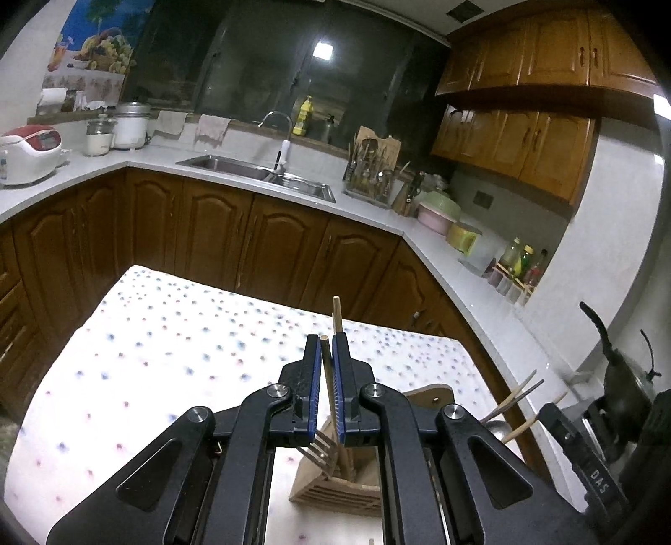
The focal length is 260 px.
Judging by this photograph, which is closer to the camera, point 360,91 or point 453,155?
point 453,155

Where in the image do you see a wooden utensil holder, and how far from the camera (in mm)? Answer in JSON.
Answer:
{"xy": [335, 486], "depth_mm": 148}

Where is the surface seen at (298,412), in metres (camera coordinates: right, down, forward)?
(-0.008, 0.043, 0.072)

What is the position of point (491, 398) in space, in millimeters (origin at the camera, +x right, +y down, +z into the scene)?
(355, 259, 415)

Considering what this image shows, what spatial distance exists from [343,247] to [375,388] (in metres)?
1.141

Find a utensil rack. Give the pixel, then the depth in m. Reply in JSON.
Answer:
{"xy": [371, 176], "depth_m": 1.365}

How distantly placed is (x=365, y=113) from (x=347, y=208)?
2.858ft

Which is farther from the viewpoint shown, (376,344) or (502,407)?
(376,344)

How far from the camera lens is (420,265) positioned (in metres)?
0.976

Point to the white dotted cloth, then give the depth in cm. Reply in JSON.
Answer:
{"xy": [167, 356], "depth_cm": 30.2}

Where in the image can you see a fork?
(320, 446)

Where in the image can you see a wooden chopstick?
(329,390)

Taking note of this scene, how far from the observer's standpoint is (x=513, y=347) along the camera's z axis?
540 mm

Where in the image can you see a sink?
(260, 174)

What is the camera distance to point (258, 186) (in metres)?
1.030

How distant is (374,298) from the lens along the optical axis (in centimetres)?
132.2

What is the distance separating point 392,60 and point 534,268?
5.282 ft

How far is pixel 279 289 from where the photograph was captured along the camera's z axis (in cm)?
129.7

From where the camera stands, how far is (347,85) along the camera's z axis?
4.580ft

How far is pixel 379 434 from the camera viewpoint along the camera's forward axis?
6.3cm

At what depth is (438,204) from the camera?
1457 millimetres

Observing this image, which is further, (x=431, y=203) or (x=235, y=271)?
(x=431, y=203)

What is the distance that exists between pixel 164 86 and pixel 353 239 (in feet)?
5.873
